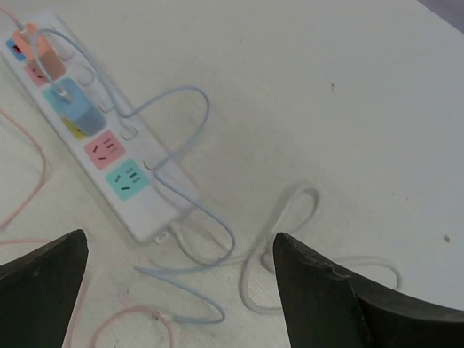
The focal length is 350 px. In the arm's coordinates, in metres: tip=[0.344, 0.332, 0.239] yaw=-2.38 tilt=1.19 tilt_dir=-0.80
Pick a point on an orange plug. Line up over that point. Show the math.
Orange plug: pixel (34, 49)
Going straight down, the gripper lands at: (194, 282)
Error right in the picture ~ -0.158 m
Error up in the picture ~ 0.218 m
Picture right, in the arm's axes = (cos(yaw), sin(yaw)) = (cos(-2.38), sin(-2.38)) = (-0.724, -0.690)
Picture up, in the arm's axes = (-sin(yaw), cos(yaw)) = (0.690, -0.724)
Move = error right * picture right + error up * picture up = -0.158 * (-0.724, -0.690) + 0.218 * (0.690, -0.724) = (0.265, -0.049) m
Target = tip + move = (0.344, 0.332) + (0.265, -0.049) = (0.609, 0.283) m
Length of the move = sqrt(0.265**2 + (-0.049)**2) = 0.269 m
Lined up before the move (within 0.02 m)? 0.269 >= 0.02, so no
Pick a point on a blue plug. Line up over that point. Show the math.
Blue plug: pixel (73, 104)
Going straight down, the gripper lands at: (194, 282)
Error right in the picture ~ -0.113 m
Error up in the picture ~ 0.158 m
Picture right, in the arm's axes = (cos(yaw), sin(yaw)) = (cos(-2.38), sin(-2.38)) = (-0.724, -0.690)
Picture up, in the arm's axes = (-sin(yaw), cos(yaw)) = (0.690, -0.724)
Move = error right * picture right + error up * picture up = -0.113 * (-0.724, -0.690) + 0.158 * (0.690, -0.724) = (0.191, -0.036) m
Target = tip + move = (0.344, 0.332) + (0.191, -0.036) = (0.535, 0.296) m
Length of the move = sqrt(0.191**2 + (-0.036)**2) = 0.194 m
Lined up before the move (within 0.02 m)? 0.194 >= 0.02, so no
